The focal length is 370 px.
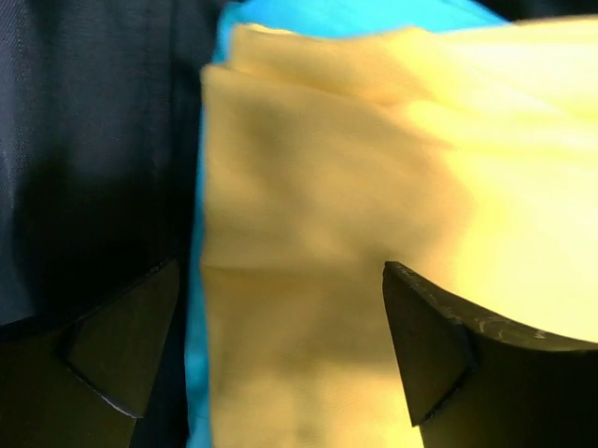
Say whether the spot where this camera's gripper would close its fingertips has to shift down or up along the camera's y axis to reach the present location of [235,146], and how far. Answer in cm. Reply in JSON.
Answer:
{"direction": "up", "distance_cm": 4.7}

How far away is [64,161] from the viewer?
0.120 meters

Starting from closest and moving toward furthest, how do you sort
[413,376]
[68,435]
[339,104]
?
[68,435] → [413,376] → [339,104]

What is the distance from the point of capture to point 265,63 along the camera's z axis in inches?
5.17

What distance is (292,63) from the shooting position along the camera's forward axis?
12.9 centimetres

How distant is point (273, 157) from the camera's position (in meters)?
0.137

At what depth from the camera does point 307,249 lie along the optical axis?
144 mm

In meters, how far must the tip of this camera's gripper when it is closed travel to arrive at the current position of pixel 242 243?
0.018

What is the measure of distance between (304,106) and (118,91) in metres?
0.065

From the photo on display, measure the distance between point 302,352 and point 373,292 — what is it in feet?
0.139

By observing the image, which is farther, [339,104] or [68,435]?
[339,104]

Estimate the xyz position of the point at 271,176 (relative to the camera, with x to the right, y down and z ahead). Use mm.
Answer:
(-8, -19, 139)

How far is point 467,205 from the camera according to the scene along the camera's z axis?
0.136 m

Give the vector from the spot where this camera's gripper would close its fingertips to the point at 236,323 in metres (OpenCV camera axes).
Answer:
(-0.019, 0.026, 0.014)

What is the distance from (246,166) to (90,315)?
0.074 metres

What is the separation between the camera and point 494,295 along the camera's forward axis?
0.470 feet

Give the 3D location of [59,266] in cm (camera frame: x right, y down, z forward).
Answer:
(-8.0, 1.3, 12.6)

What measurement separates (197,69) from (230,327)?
0.354 ft

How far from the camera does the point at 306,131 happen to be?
0.133 meters

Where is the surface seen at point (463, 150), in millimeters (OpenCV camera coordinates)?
(63, -28, 133)

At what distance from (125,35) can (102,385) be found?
0.357ft

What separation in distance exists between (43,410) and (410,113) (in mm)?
133

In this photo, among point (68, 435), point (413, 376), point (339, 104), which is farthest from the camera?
point (339, 104)

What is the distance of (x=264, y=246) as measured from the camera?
0.144m

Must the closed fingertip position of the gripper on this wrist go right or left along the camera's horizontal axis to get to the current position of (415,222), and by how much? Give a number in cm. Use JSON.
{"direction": "right", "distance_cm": 5.2}

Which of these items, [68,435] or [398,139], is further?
[398,139]

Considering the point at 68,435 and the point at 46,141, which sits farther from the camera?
the point at 46,141
